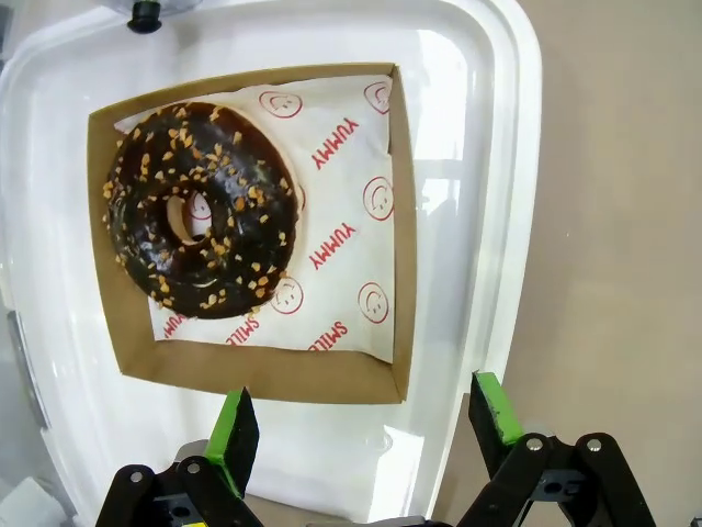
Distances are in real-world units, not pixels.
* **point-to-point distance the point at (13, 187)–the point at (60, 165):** 4.9cm
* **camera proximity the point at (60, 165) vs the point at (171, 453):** The point at (60, 165)
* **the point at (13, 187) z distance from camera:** 19.1cm
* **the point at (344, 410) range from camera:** 19.8cm
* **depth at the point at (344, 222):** 17.3cm
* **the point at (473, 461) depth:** 20.1cm
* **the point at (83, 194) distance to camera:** 19.1cm
